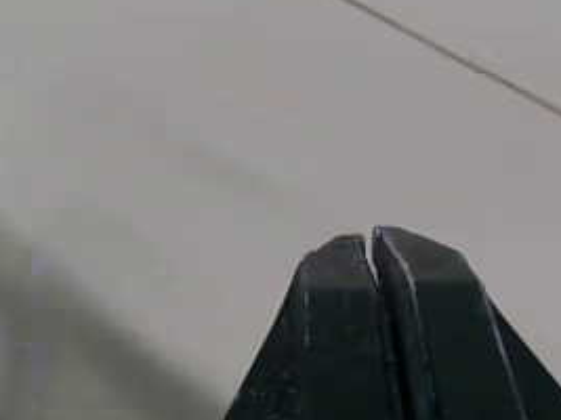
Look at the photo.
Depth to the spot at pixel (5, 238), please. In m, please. 0.290 m
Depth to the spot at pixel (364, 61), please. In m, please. 0.305 m
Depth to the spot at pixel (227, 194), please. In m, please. 0.281 m
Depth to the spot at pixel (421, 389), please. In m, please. 0.067 m
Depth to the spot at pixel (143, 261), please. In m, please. 0.273 m
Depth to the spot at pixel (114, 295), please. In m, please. 0.268 m
